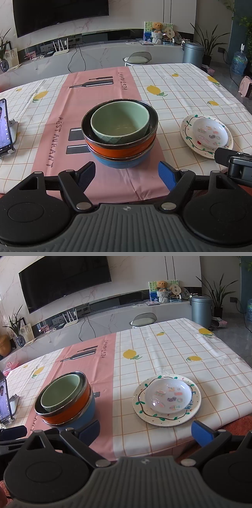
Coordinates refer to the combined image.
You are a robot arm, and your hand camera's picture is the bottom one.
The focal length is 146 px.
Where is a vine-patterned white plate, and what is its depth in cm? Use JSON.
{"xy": [194, 400], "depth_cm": 28.3}
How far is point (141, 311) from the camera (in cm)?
149.2
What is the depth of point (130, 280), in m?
1.418
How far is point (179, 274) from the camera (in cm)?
141.1
